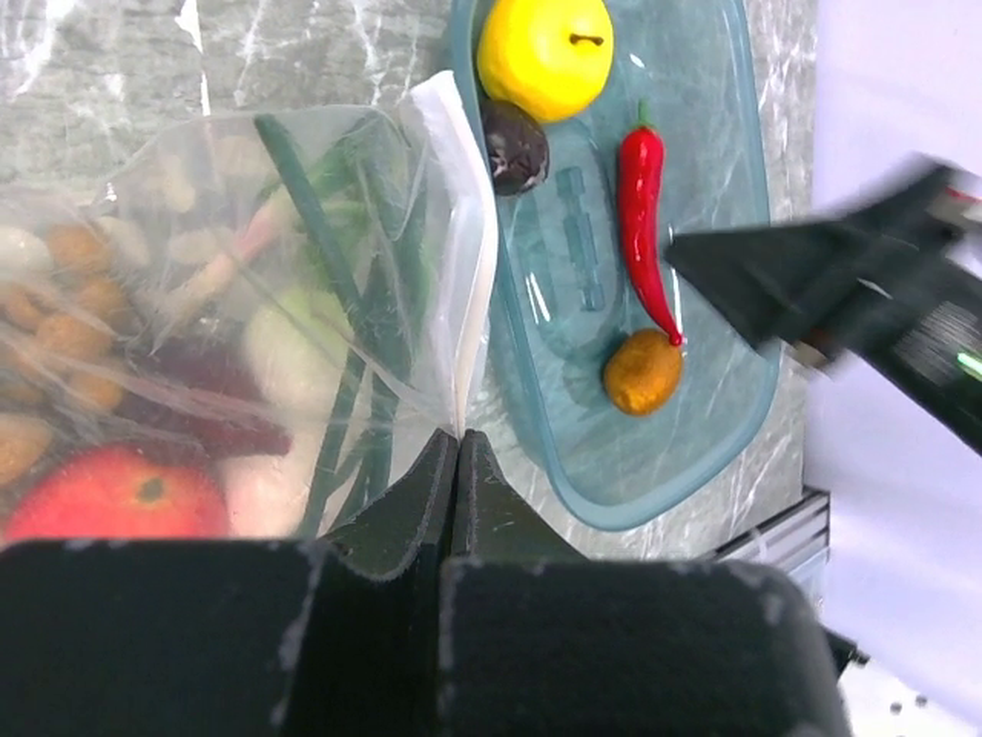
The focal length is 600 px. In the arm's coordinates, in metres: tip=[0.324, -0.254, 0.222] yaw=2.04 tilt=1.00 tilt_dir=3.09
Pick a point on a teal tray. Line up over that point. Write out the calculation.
Teal tray: pixel (563, 306)
Spot straight below the gripper: (239, 381)
Error right in the image: about 0.229 m
Error up in the image: about 0.047 m
Image right, in the arm's axes = (cos(yaw), sin(yaw)) = (cos(2.04), sin(2.04)) = (-0.452, 0.892)
Image up, in the arm's axes = (-sin(yaw), cos(yaw)) = (-0.892, -0.452)
Move = error right * image right + error up * image up = 0.229 * (-0.452, 0.892) + 0.047 * (-0.892, -0.452) = (-0.145, 0.183) m
New position = tip + move = (0.324, -0.254) + (-0.145, 0.183) = (0.179, -0.071) m
Distance to move = sqrt((-0.145)^2 + 0.183^2) = 0.233 m
Already lined up (within 0.02 m)? 0.233 >= 0.02, so no
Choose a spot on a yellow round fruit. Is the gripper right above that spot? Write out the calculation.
Yellow round fruit: pixel (543, 49)
Spot straight below the gripper: (239, 381)
Error right in the image: about 0.144 m
Error up in the image: about 0.183 m
Image right, in the arm's axes = (cos(yaw), sin(yaw)) = (cos(2.04), sin(2.04)) = (-0.452, 0.892)
Image up, in the arm's axes = (-sin(yaw), cos(yaw)) = (-0.892, -0.452)
Move = error right * image right + error up * image up = 0.144 * (-0.452, 0.892) + 0.183 * (-0.892, -0.452) = (-0.228, 0.046) m
New position = tip + move = (0.324, -0.254) + (-0.228, 0.046) = (0.096, -0.208) m
Distance to move = sqrt((-0.228)^2 + 0.046^2) = 0.233 m
Lined up (within 0.02 m)? 0.233 >= 0.02, so no
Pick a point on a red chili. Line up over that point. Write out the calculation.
Red chili: pixel (642, 149)
Spot straight below the gripper: (239, 381)
Error right in the image: about 0.271 m
Error up in the image: about 0.161 m
Image right, in the arm's axes = (cos(yaw), sin(yaw)) = (cos(2.04), sin(2.04)) = (-0.452, 0.892)
Image up, in the arm's axes = (-sin(yaw), cos(yaw)) = (-0.892, -0.452)
Move = error right * image right + error up * image up = 0.271 * (-0.452, 0.892) + 0.161 * (-0.892, -0.452) = (-0.266, 0.169) m
New position = tip + move = (0.324, -0.254) + (-0.266, 0.169) = (0.058, -0.085) m
Distance to move = sqrt((-0.266)^2 + 0.169^2) = 0.315 m
Already lined up (within 0.02 m)? 0.315 >= 0.02, so no
